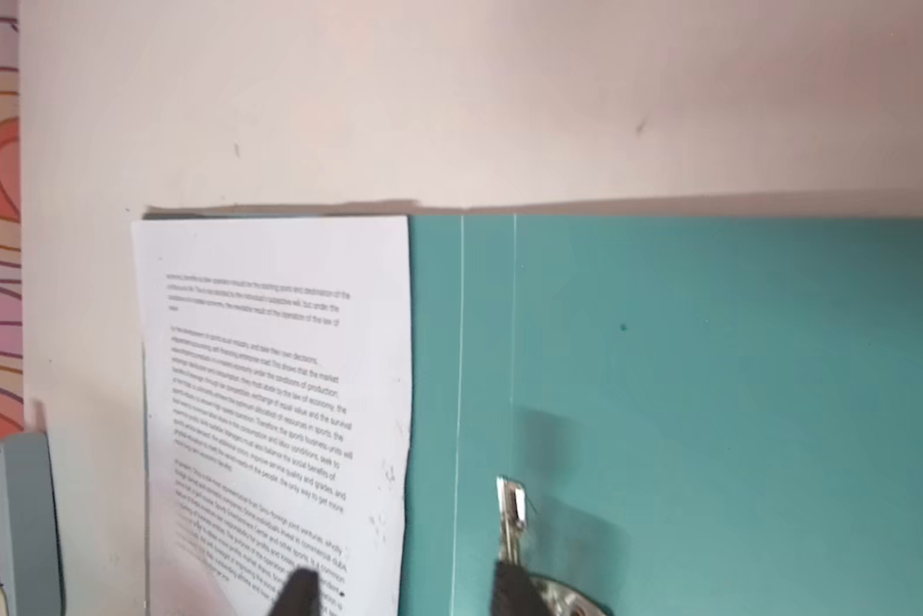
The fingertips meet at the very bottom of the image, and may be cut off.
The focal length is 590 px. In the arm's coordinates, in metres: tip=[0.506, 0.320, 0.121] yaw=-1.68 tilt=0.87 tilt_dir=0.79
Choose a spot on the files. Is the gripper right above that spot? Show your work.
Files: at (279, 393)
Where the gripper would land: (623, 461)
Error right in the picture: about -0.159 m
Error up in the picture: about 0.000 m
Picture right, in the arm's axes = (cos(yaw), sin(yaw)) = (cos(-1.68), sin(-1.68)) = (-0.109, -0.994)
Picture up, in the arm's axes = (-sin(yaw), cos(yaw)) = (0.994, -0.109)
Move = error right * picture right + error up * picture up = -0.159 * (-0.109, -0.994) + 0.000 * (0.994, -0.109) = (0.017, 0.158) m
Target = tip + move = (0.506, 0.320) + (0.017, 0.158) = (0.523, 0.478) m
Length of the move = sqrt(0.017^2 + 0.158^2) = 0.159 m
Lined up (within 0.02 m)? 0.159 >= 0.02, so no
